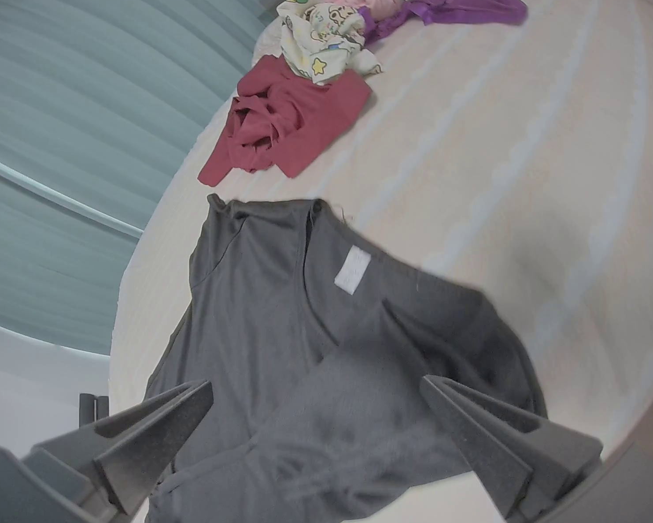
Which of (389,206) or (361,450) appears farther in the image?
(389,206)

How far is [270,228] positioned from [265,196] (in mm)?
72

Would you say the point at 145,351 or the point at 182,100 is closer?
the point at 145,351

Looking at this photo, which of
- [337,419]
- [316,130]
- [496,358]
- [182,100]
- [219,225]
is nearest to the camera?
[496,358]

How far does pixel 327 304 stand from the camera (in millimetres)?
181

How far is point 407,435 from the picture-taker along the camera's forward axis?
4.40 inches

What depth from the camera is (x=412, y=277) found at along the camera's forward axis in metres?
0.150

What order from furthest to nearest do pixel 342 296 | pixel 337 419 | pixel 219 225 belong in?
pixel 219 225 > pixel 342 296 > pixel 337 419

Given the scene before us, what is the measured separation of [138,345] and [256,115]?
0.643 meters

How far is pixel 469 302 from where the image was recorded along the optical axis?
12.0 cm

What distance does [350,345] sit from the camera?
0.518 ft

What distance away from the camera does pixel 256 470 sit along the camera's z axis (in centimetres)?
15.3

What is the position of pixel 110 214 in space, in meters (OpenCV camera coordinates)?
(-1.443, -0.328, 1.130)

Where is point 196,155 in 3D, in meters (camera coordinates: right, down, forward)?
(-0.516, -0.432, 0.787)

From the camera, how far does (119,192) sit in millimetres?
1102

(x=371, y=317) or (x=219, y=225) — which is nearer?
(x=371, y=317)

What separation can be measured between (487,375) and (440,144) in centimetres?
17.4

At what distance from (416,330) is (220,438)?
0.775 feet

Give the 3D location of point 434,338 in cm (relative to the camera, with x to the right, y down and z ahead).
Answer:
(6.5, 4.5, 12.5)

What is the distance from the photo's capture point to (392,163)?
0.196 meters

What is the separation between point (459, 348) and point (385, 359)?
4.7 centimetres

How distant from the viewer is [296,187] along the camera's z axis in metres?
0.266

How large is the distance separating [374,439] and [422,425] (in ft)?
0.107
